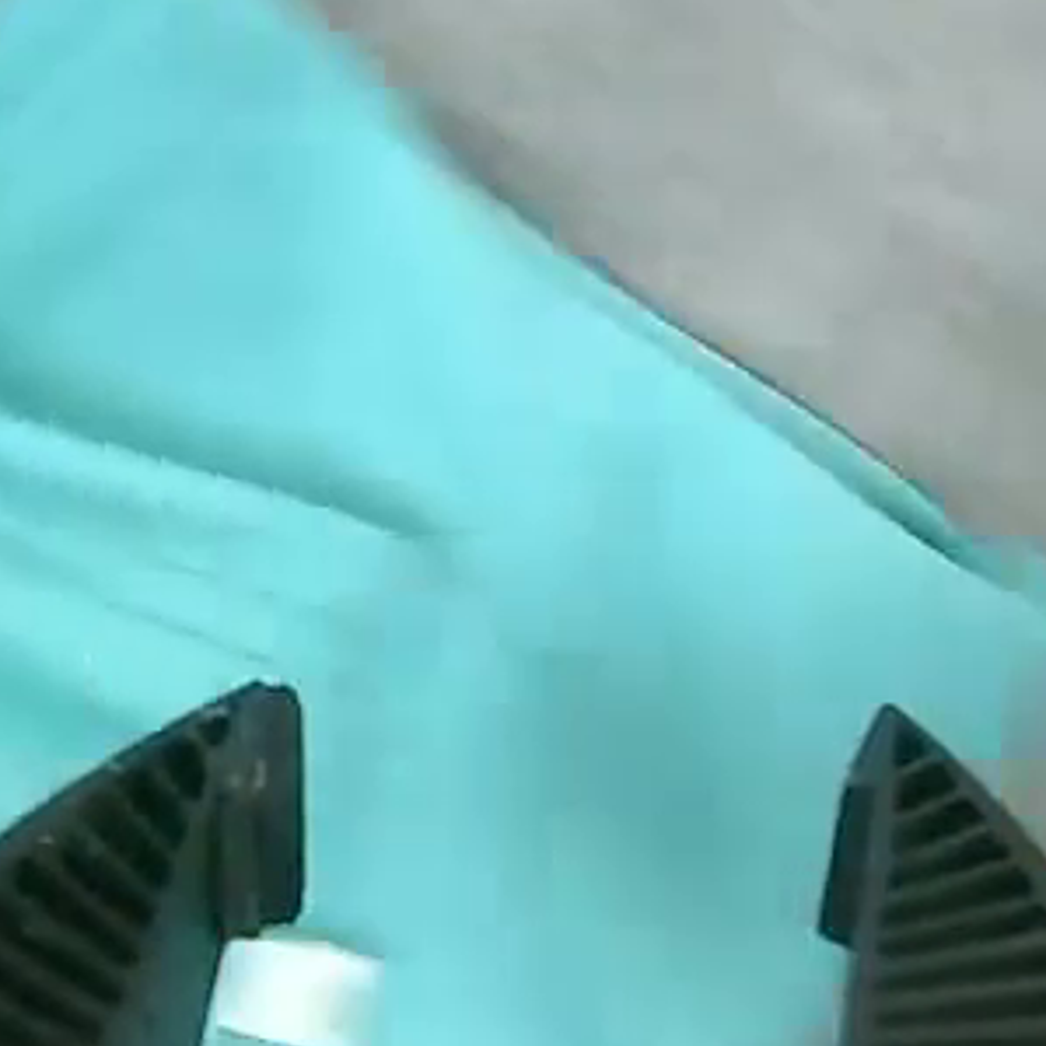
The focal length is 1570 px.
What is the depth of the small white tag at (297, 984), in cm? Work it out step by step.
Real span ≈ 1.4 cm
Opposite edges: (283, 1045), (308, 943)
Span in pixels = √((308 − 283)² + (1045 − 943)²) = 105 px
Distance = focal length × real span ÷ span in pixels = 1570 × 1.4 ÷ 105 = 20.9 cm
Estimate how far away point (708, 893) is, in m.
0.216
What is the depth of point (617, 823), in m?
0.214
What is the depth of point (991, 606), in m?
0.221
